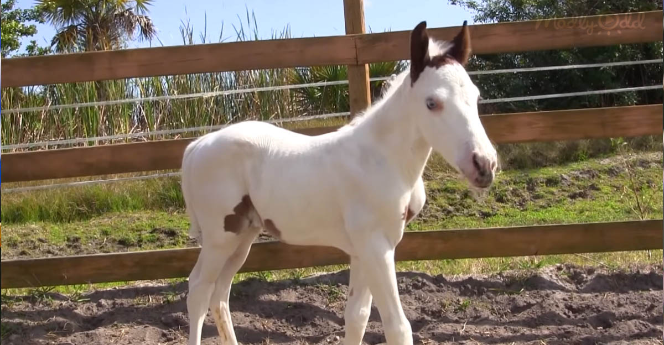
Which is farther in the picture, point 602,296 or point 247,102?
point 247,102

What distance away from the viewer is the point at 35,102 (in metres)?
8.88

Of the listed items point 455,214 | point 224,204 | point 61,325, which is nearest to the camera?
point 224,204

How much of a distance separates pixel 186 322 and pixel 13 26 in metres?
18.4

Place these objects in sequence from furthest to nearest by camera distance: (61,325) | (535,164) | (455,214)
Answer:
(535,164) > (455,214) > (61,325)

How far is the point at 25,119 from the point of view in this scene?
8.74 meters

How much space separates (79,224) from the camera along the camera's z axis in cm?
654

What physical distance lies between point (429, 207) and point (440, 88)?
161 inches

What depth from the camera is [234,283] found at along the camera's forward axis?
4355 millimetres

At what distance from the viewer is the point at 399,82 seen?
300 cm

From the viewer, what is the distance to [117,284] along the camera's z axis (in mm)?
4926

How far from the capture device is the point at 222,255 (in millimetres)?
3238

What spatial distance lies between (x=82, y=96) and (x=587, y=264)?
6.74 m

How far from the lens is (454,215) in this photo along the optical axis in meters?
6.45

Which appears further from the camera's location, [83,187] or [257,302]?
[83,187]

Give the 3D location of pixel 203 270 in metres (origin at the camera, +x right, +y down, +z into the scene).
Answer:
(-0.67, 0.51, 3.24)

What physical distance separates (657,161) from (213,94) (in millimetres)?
5487

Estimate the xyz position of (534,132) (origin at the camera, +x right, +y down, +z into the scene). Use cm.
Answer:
(132, -26, 404)

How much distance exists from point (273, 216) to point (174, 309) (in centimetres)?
144

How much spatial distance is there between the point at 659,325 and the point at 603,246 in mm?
672

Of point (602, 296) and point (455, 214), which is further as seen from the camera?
point (455, 214)

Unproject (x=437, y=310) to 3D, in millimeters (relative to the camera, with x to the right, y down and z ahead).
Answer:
(679, 888, 3969)

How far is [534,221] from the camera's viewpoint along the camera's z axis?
610 cm
